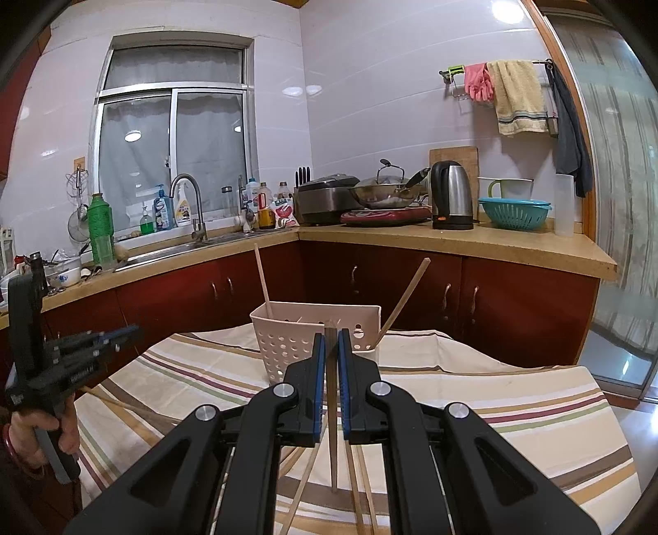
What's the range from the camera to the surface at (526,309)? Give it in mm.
466 millimetres
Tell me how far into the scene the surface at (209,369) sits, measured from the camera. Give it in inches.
17.9 inches
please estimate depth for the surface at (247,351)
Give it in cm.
51.4 centimetres
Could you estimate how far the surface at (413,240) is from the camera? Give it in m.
0.664 metres
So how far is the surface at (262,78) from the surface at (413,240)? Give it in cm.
162.8 centimetres
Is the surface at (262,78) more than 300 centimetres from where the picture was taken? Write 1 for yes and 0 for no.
0
